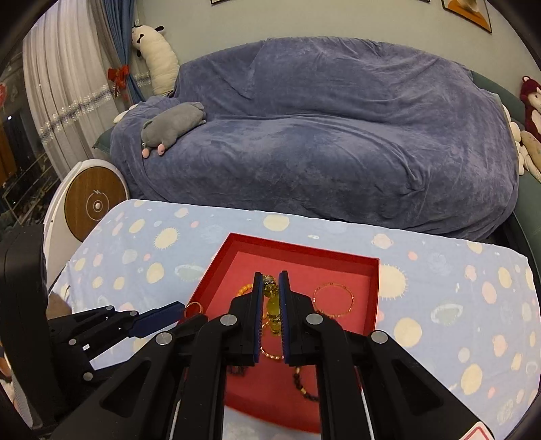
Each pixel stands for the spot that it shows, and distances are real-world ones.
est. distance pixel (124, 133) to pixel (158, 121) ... 252mm
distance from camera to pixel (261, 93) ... 1023mm
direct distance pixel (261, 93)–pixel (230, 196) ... 641mm
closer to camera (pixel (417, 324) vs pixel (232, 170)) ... Pixel (417, 324)
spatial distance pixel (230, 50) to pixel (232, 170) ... 954mm
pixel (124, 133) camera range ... 915mm
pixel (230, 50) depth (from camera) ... 1005mm
